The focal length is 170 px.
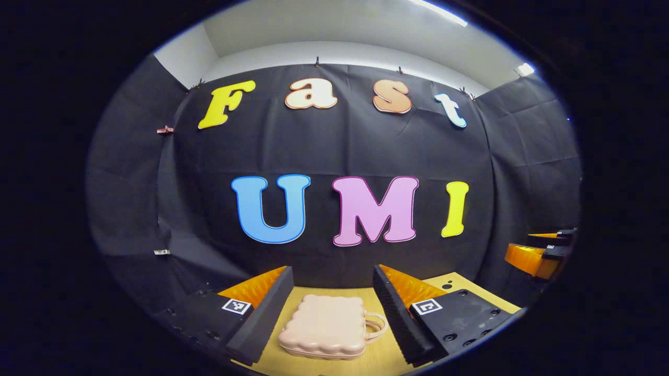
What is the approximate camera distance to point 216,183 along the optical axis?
2.107ft

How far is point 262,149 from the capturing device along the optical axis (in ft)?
2.082

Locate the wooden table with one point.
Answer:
(460, 284)

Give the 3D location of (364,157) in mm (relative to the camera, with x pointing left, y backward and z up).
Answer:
(-125, -650, 154)

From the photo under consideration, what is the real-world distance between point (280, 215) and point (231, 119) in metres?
0.579

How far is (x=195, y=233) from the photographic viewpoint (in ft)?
2.061

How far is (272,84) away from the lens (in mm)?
645

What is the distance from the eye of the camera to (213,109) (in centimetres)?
62.4

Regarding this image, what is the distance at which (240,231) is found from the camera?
0.652 metres

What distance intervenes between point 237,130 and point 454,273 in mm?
1437

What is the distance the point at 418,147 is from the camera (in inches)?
25.50

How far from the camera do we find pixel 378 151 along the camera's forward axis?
2.128 ft

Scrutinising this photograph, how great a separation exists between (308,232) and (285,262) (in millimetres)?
214

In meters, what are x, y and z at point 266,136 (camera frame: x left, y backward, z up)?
(0.283, -0.636, 0.267)

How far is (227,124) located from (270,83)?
1.063 feet

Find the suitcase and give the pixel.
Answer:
(324, 326)
